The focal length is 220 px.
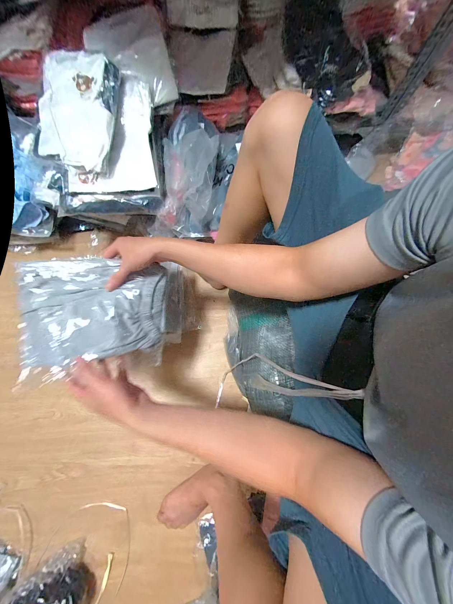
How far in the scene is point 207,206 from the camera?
1.908 feet

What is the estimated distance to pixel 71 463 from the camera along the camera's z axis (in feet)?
1.846

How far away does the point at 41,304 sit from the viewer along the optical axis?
1.238 ft

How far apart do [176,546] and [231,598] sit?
35.0 cm

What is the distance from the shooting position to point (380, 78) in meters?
0.694

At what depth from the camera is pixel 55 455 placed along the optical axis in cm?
56.8

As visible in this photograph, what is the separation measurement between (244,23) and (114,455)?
1.291 m

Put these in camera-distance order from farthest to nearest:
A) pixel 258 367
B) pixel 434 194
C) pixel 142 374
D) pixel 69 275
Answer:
1. pixel 142 374
2. pixel 258 367
3. pixel 69 275
4. pixel 434 194

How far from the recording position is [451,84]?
65.4cm

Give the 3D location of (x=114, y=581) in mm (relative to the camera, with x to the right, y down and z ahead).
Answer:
(-256, 640, 500)

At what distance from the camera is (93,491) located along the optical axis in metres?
0.545

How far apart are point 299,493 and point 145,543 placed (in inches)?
20.90

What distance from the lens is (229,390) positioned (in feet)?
2.034

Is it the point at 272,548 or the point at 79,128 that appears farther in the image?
the point at 79,128

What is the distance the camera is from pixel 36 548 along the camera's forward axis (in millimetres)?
516

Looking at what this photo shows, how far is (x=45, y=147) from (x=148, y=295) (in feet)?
1.578

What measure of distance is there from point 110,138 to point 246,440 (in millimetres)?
712

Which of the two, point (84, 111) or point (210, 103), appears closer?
point (84, 111)

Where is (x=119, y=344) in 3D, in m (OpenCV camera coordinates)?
(-0.195, 0.078, 0.399)

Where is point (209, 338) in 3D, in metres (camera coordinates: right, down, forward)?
(-0.053, 0.112, 0.665)

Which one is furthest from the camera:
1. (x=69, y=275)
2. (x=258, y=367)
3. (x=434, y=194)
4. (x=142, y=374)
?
(x=142, y=374)

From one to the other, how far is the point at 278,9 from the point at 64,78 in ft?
2.016

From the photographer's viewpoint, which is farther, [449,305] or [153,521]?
[153,521]
